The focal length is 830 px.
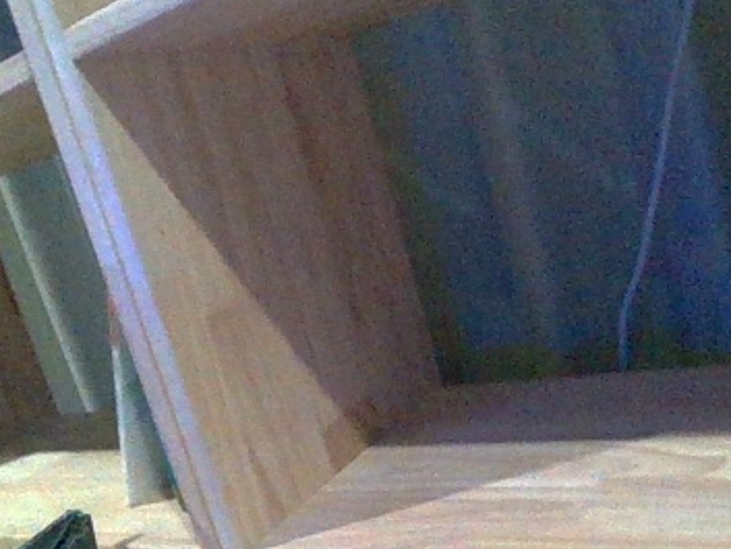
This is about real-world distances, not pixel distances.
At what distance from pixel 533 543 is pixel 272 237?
0.281 metres

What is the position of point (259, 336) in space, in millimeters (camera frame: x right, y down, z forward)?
(-73, 43, 566)

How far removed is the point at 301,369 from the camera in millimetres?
599

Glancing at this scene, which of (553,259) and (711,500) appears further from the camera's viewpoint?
(553,259)

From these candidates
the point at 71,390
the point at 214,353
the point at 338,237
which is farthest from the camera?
the point at 71,390

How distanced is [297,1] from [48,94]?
0.155 meters

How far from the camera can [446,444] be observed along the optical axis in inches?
24.16

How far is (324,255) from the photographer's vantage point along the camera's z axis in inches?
25.21

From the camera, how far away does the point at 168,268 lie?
507mm

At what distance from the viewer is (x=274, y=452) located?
0.561 metres

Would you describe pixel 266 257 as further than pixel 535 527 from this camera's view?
Yes

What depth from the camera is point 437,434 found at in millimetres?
637

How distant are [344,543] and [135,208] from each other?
9.43 inches

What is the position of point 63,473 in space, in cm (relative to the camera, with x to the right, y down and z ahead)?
(-30.5, 20.0, 81.2)

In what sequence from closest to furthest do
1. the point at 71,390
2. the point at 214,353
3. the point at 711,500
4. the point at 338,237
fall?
the point at 711,500, the point at 214,353, the point at 338,237, the point at 71,390

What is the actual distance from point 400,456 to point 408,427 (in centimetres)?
5.8

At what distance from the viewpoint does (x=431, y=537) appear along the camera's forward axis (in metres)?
0.477

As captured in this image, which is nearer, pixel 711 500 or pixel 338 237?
pixel 711 500

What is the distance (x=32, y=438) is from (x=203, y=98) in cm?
60.9

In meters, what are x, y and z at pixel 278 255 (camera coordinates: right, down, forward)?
(-0.062, -0.013, 0.595)

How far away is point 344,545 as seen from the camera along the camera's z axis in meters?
0.494

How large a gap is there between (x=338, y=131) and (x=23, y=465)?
20.39 inches

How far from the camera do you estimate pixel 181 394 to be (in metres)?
0.504
